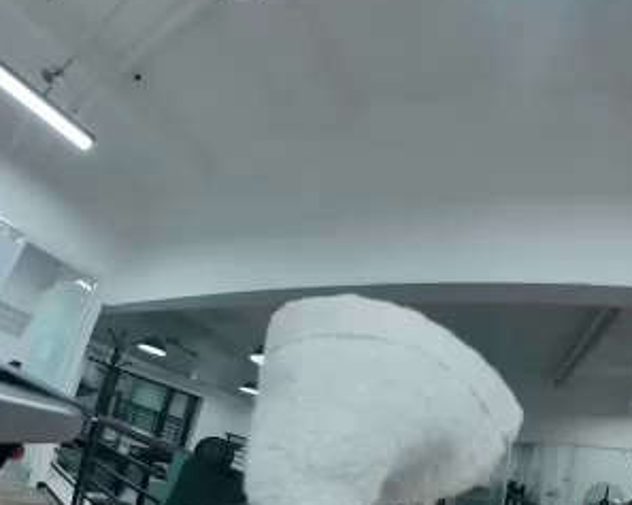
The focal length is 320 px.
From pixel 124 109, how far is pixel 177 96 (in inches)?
22.44

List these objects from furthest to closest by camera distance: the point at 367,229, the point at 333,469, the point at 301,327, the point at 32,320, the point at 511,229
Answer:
1. the point at 32,320
2. the point at 367,229
3. the point at 511,229
4. the point at 301,327
5. the point at 333,469

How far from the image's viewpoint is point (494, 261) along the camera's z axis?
1.485 metres

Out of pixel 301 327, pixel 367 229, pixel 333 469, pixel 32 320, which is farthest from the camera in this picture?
pixel 32 320

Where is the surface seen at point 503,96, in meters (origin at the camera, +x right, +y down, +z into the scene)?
(1.342, -1.194, 2.193)

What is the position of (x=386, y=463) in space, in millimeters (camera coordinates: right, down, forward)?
(25, 70, 91)

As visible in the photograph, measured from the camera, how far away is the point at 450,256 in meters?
1.609

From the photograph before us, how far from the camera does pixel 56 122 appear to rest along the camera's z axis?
1814 mm

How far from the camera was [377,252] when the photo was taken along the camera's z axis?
5.978 feet

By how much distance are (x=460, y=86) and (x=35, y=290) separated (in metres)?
4.193

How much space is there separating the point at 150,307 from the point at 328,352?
3.026 meters

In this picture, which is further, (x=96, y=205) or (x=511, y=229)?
(x=96, y=205)

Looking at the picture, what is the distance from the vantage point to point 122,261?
10.838 feet

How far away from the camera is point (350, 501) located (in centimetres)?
8.1

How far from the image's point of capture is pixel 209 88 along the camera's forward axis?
2556mm

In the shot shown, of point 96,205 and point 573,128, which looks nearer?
point 573,128

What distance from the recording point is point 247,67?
94.74 inches

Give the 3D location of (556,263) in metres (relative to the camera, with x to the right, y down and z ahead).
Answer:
(1.122, -0.006, 1.338)

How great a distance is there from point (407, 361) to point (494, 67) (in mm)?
2689

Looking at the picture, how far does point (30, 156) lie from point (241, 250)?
242.4 cm

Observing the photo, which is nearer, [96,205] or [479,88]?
[479,88]

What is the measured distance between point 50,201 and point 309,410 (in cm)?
376.5

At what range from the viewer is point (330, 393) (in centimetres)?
9.7
